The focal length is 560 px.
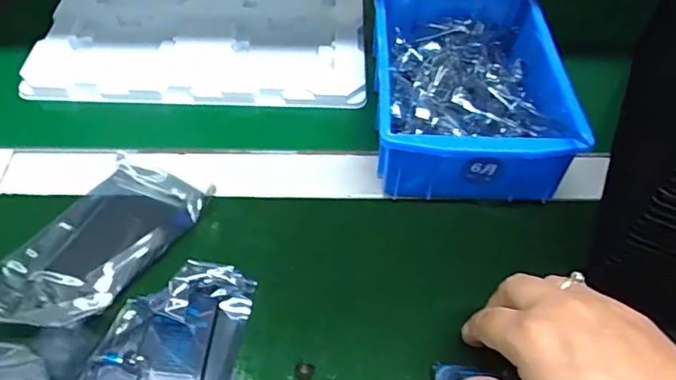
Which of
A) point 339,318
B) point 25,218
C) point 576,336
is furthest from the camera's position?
point 25,218

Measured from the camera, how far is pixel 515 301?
0.283 m

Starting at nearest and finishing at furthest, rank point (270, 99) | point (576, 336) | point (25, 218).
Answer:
point (576, 336) < point (25, 218) < point (270, 99)

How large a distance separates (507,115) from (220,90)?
22.6cm

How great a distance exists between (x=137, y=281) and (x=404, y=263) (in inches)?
6.62

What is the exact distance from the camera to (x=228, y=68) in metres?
0.475

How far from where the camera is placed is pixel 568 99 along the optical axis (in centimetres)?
38.0

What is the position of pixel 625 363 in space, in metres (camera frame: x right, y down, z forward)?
(0.116, 0.070, 0.227)

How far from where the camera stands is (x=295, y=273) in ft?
1.192

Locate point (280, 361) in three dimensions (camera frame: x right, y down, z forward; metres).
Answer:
(-0.033, 0.097, 0.320)

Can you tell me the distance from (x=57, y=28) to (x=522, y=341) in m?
0.464

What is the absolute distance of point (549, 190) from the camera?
38.5cm

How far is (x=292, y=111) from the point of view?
19.11 inches

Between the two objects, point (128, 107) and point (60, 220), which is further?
point (128, 107)

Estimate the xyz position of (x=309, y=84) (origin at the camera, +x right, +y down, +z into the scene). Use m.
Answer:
(-0.024, -0.087, 0.464)

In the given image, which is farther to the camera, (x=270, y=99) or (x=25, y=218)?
(x=270, y=99)

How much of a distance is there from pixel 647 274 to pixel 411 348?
1.182 feet

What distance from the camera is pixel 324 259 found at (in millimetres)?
370

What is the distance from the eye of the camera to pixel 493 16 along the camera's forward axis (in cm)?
48.3

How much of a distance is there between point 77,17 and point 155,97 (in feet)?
0.433

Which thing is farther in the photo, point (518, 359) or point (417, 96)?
point (417, 96)

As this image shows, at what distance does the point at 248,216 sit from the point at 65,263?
117 millimetres

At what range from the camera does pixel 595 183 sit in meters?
0.417
